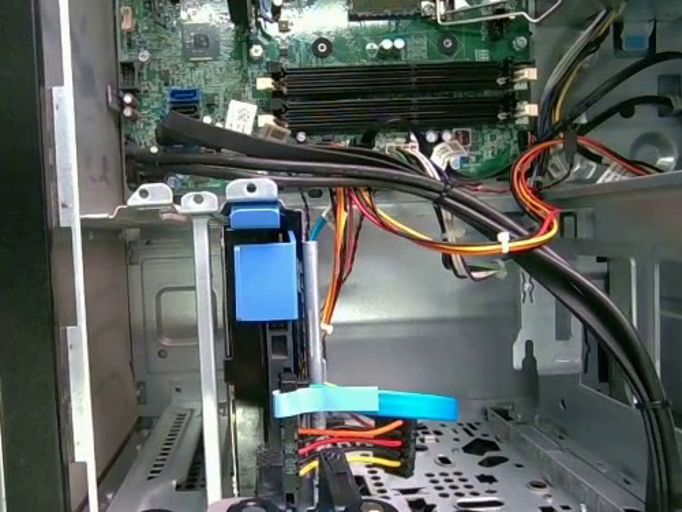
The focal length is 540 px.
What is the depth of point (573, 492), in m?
0.236
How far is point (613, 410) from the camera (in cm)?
26.2
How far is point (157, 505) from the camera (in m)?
0.208
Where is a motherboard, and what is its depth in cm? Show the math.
Location: (298, 27)
Opposite edges: (119, 51), (529, 51)
Size in the image = 529 - 119 = 410 px
True size ≈ 24.4 cm
Depth = focal length · true size / size in the image = 540 · 24.4 / 410 = 32.1 cm
